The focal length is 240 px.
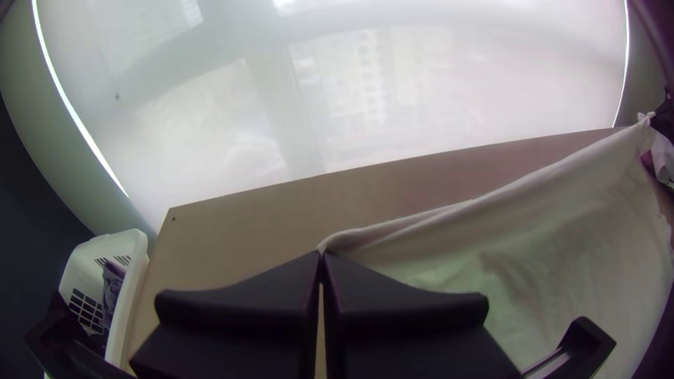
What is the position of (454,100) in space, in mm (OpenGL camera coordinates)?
(301, 211, -453)

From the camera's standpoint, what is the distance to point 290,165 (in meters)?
0.586

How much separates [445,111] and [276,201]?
17.06 inches

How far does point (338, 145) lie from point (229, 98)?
0.873 ft

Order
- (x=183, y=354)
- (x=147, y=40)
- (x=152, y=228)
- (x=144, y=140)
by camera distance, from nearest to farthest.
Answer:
(x=183, y=354) → (x=147, y=40) → (x=144, y=140) → (x=152, y=228)

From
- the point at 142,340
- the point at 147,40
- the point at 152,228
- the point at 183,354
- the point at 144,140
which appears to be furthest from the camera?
the point at 152,228

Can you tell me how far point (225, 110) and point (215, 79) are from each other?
2.96 inches

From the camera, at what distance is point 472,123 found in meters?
0.486

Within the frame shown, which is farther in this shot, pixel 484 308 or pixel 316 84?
pixel 316 84

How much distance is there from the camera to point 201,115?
18.57 inches

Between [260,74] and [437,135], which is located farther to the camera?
[437,135]

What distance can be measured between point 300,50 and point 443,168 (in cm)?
33.1

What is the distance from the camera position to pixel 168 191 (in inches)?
24.28

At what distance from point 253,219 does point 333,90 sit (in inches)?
12.54

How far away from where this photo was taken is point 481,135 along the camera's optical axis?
50.5 centimetres

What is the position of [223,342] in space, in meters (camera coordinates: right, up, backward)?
(-0.018, -0.028, -0.037)

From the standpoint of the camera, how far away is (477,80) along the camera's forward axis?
0.413m

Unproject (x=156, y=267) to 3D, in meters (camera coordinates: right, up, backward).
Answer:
(-0.214, -0.096, -0.255)

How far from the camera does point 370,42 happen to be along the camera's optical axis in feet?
1.265

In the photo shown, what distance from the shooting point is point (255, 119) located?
49.7 cm

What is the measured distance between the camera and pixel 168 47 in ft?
1.140

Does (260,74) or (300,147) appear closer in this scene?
(260,74)

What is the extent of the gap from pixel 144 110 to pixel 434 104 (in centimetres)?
66.9
